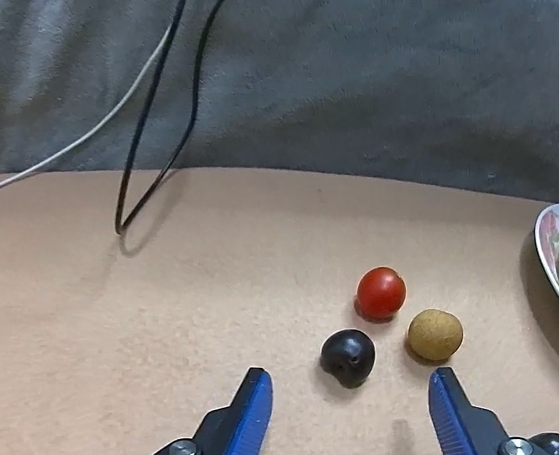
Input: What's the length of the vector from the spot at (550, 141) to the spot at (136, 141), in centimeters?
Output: 29.3 centimeters or so.
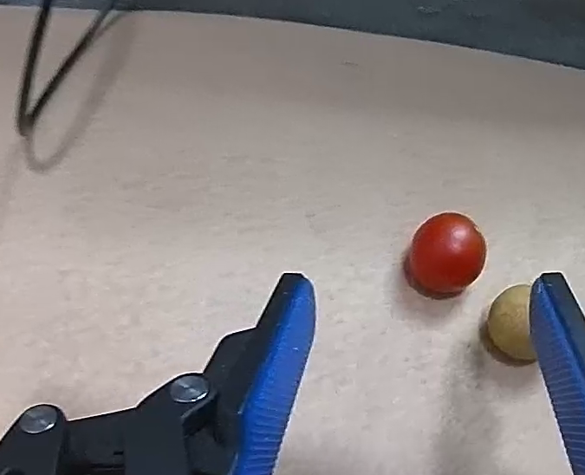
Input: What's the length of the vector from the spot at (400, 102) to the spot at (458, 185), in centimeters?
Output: 4.3 centimeters or so.
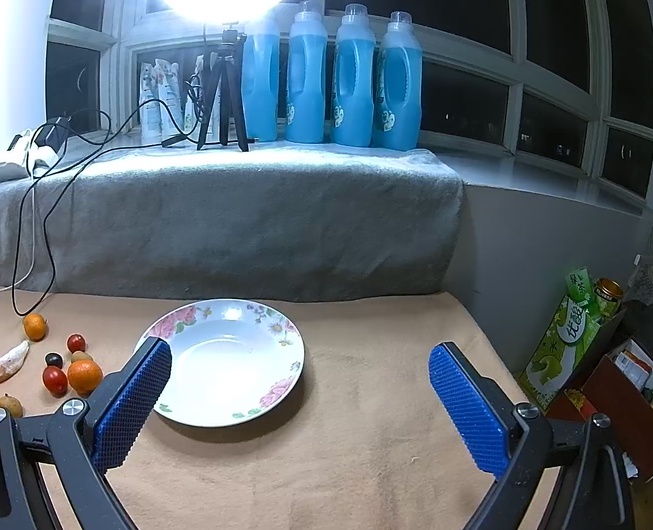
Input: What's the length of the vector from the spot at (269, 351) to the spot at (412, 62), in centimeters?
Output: 55.5 centimeters or so.
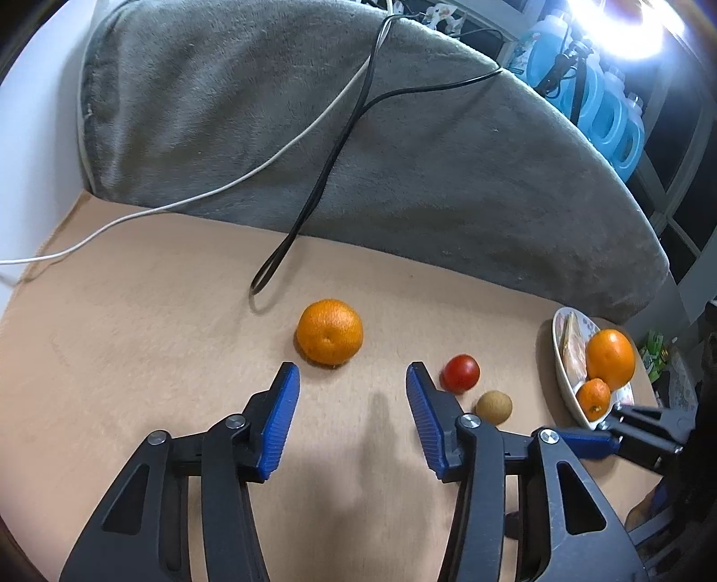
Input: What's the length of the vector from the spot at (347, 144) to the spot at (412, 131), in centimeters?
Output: 4.5 centimeters or so.
